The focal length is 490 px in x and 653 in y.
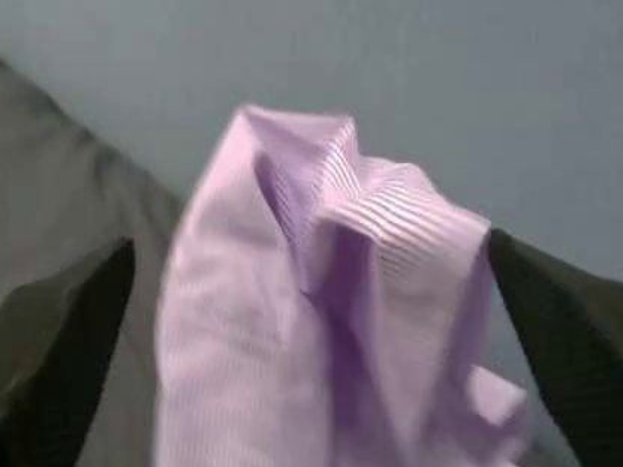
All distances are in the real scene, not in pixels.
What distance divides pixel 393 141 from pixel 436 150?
3.9 centimetres

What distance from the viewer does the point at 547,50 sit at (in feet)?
1.230

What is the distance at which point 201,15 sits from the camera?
0.511 meters

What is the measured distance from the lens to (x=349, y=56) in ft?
1.465

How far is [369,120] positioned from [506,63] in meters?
0.119

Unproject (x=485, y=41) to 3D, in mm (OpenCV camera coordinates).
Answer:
(134, -111, 392)

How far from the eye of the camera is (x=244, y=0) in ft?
1.577

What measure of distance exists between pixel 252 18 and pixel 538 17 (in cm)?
25.2

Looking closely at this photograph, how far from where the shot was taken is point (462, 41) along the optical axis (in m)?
0.400

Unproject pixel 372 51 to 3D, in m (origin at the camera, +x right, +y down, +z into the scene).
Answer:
(0.052, -0.119, 0.436)

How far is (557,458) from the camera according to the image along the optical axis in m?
0.446

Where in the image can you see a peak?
(303, 133)

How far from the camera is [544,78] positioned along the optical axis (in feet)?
1.250

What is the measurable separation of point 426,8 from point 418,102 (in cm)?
5.8

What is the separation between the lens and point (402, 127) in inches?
17.48

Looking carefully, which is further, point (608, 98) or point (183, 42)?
point (183, 42)
